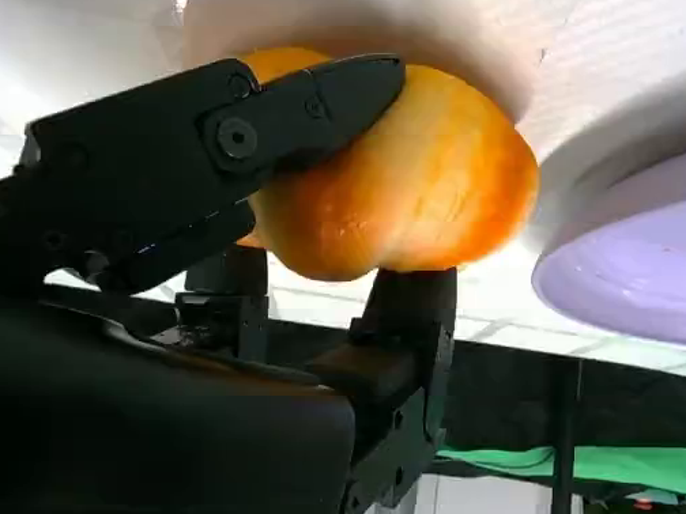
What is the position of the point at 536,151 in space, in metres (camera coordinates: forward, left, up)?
(0.171, -0.063, 0.034)

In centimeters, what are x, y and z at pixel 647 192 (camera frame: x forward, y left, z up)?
(14.3, -8.3, 1.8)

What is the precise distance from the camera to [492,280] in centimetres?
30.9

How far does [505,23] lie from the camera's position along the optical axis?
123mm

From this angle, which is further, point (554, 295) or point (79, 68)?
point (554, 295)

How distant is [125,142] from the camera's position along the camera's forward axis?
0.240ft

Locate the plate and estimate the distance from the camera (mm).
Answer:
(683, 259), 225 mm

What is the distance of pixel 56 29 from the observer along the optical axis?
0.497 ft

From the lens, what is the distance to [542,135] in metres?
0.162

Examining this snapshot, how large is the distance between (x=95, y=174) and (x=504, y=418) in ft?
2.381

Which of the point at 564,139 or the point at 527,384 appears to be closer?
the point at 564,139

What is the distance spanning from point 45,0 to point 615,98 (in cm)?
15.2

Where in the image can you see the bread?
(425, 184)

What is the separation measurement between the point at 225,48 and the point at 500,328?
1.118ft

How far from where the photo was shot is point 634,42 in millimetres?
121

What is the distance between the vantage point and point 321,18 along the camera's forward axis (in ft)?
0.431

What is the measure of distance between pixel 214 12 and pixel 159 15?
16 mm

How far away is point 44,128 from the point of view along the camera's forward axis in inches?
2.64

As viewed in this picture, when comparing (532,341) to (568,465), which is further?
(568,465)
